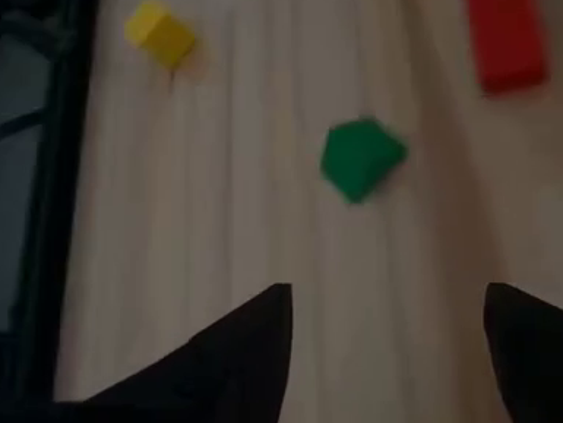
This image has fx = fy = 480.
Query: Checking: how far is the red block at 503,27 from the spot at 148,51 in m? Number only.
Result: 0.233
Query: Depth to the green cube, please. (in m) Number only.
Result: 0.234
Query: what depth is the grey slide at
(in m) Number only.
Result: Can't see any grey slide.
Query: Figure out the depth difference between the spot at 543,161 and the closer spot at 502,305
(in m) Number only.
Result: 0.101
